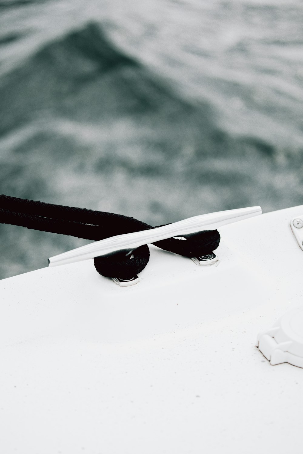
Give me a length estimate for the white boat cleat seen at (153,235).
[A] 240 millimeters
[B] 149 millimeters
A
